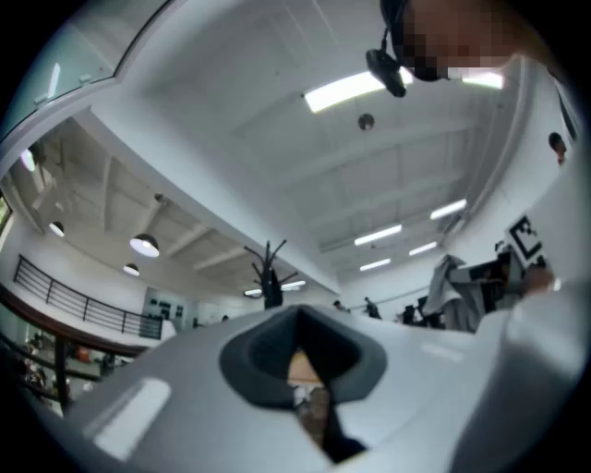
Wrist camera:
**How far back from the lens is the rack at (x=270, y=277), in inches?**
Somewhere near 33.5 inches.

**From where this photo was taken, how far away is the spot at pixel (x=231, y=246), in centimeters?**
456.5 centimeters or so.

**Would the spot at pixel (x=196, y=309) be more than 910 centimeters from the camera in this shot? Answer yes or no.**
no

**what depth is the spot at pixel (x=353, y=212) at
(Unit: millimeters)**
It's 3451 millimeters away.

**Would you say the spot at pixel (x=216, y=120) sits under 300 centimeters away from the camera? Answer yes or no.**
yes

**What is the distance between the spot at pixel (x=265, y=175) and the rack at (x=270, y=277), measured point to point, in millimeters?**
About 2217 millimeters.

